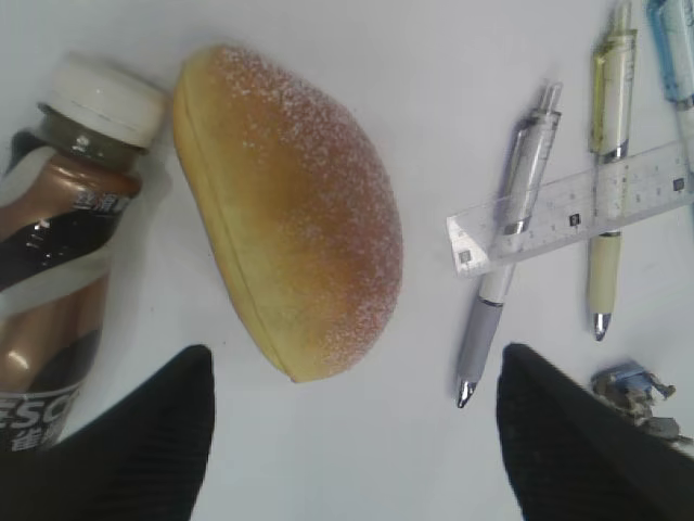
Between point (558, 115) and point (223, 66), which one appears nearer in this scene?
point (223, 66)

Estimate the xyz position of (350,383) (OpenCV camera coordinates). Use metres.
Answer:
(0.002, 0.064, 0.242)

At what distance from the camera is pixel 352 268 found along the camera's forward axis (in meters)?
0.158

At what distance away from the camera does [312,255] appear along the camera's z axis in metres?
0.155

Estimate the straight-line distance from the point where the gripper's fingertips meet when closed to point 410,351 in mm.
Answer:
127

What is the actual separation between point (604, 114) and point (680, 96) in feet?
0.128

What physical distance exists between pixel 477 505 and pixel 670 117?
211mm

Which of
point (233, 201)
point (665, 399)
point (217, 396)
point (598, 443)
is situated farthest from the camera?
point (665, 399)

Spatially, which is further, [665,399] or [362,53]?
[665,399]

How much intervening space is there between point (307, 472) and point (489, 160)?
165 millimetres

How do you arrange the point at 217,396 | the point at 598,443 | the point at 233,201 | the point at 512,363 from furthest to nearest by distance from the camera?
the point at 217,396
the point at 233,201
the point at 512,363
the point at 598,443

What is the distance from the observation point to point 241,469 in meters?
0.243

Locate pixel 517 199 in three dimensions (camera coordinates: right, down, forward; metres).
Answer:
(0.071, -0.018, 0.224)

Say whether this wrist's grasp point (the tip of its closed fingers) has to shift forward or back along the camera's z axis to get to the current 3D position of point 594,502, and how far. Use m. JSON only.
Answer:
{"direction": "back", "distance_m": 0.043}

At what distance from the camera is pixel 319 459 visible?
0.250 metres

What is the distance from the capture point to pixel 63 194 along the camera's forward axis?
15.3 centimetres

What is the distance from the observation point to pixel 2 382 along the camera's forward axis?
15.4cm

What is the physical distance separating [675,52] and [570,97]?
48mm

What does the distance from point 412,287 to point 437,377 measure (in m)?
0.049

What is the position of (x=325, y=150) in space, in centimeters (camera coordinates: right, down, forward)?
(-0.6, -2.6, 15.2)

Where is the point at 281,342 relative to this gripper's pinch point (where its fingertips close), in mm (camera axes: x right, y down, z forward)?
(-23, 0, 49)

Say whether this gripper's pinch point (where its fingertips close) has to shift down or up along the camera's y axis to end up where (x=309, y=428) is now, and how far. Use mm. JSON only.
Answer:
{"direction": "down", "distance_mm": 53}

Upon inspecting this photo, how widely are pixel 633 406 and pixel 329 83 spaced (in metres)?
0.208

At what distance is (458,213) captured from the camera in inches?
8.96

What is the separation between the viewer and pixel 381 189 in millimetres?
163

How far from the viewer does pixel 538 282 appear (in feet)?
0.814
